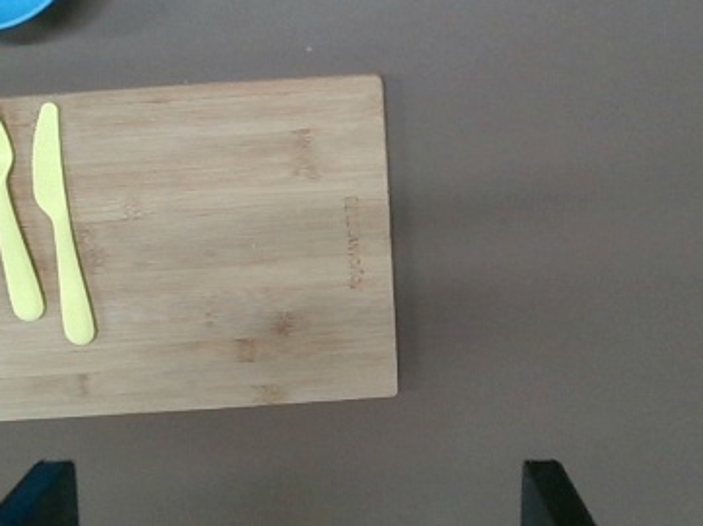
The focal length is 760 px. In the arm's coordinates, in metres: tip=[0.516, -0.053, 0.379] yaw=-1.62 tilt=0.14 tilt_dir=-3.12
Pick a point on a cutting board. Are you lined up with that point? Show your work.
Cutting board: at (232, 201)
Going straight down, the gripper lands at: (327, 159)
Offset right in the picture: about -0.068 m
Offset up in the picture: about -0.028 m
Picture right, in the arm's axes = (cos(yaw), sin(yaw)) = (cos(-1.62), sin(-1.62)) = (-0.049, -0.999)
Picture up, in the arm's axes = (-sin(yaw), cos(yaw)) = (0.999, -0.049)
Move = offset right * picture right + offset up * picture up = -0.068 * (-0.049, -0.999) + (-0.028) * (0.999, -0.049) = (-0.025, 0.069) m
New position = tip + move = (0.516, -0.053) + (-0.025, 0.069) = (0.491, 0.016) m
Distance to move = sqrt((-0.025)^2 + 0.069^2) = 0.073 m
Lined up (within 0.02 m)? 0.073 >= 0.02, so no
